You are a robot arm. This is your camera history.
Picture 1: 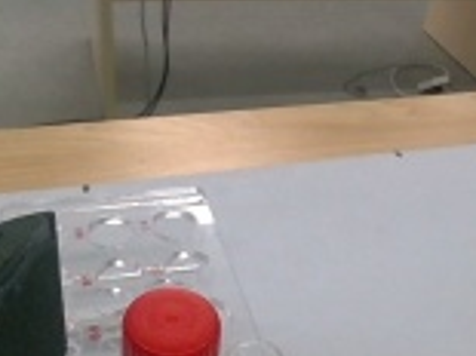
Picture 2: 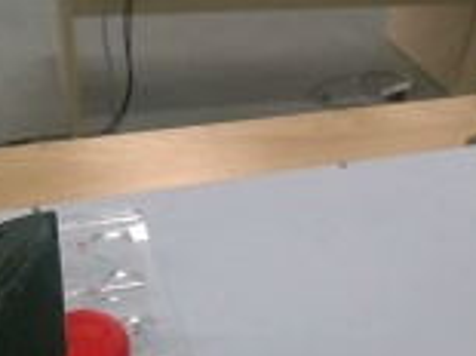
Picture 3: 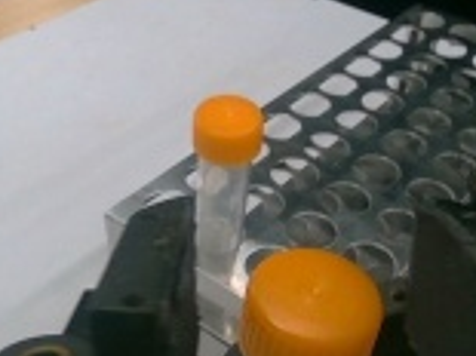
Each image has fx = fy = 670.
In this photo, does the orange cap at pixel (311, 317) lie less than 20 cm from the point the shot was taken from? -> Yes.
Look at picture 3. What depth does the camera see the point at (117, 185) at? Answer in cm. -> 36.6
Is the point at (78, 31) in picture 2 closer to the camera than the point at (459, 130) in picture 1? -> No.
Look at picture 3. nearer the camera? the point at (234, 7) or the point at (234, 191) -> point at (234, 191)
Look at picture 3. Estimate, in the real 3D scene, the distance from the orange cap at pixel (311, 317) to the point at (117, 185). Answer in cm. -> 27.7
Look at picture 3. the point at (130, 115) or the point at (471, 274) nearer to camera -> point at (471, 274)
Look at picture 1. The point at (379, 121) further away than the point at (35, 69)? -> No.
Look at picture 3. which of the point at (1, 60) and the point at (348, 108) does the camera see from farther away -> point at (1, 60)
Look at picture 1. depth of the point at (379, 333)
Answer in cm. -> 30.6
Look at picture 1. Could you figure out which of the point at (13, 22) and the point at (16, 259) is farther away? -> point at (13, 22)
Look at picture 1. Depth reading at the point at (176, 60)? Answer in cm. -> 199.6
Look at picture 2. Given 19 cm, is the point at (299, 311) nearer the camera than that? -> No.
